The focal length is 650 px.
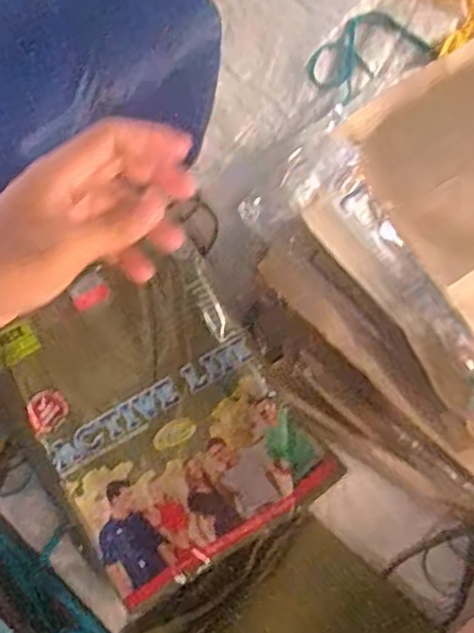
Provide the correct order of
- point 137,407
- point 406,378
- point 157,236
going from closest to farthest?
point 157,236 → point 137,407 → point 406,378

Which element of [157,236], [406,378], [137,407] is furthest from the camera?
[406,378]

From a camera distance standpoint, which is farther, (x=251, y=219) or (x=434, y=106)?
(x=251, y=219)

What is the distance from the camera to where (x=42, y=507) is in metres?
0.56

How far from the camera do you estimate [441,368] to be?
580mm

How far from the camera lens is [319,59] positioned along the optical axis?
0.79 m

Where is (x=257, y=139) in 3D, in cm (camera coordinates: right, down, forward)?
(1.6, -18.5, 73.7)

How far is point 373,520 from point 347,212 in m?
0.29

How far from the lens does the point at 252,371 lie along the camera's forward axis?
55.4 centimetres

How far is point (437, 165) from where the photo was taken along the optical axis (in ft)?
1.28

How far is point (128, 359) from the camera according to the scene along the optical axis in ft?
1.84

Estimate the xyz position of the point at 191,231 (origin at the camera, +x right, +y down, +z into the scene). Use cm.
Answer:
(-5.0, -8.3, 67.4)

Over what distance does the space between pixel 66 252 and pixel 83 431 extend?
226 millimetres

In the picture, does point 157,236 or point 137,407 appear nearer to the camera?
point 157,236

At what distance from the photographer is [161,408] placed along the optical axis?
533mm

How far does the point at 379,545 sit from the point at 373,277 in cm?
25.3

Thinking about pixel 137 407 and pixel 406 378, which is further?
pixel 406 378

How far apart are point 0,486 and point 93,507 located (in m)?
0.12

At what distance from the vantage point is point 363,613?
1.803 feet

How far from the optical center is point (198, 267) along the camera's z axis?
1.849 feet

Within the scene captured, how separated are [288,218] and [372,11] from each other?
368 mm

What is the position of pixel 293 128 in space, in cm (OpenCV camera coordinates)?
(5.4, -19.8, 75.0)

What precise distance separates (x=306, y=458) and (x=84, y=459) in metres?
0.19
